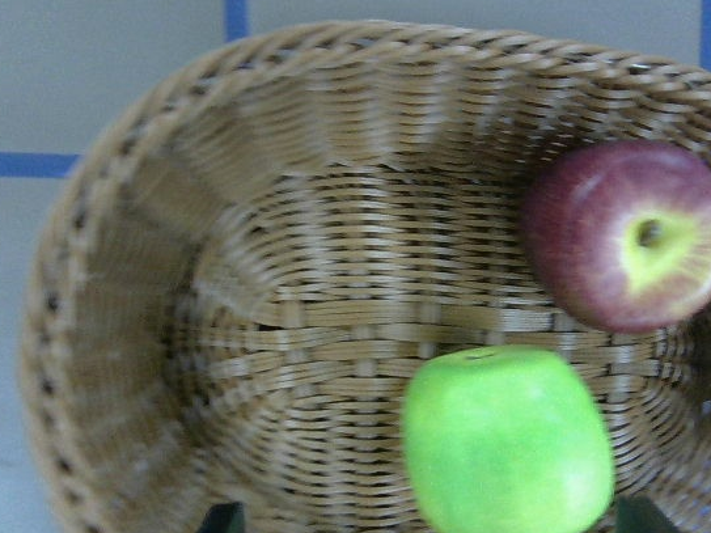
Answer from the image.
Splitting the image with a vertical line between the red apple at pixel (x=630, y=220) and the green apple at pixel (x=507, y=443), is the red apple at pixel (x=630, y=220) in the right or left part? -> right
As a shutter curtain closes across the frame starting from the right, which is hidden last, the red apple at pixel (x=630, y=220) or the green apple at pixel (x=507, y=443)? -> the green apple
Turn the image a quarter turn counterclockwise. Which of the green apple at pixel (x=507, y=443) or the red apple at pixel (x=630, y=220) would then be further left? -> the red apple
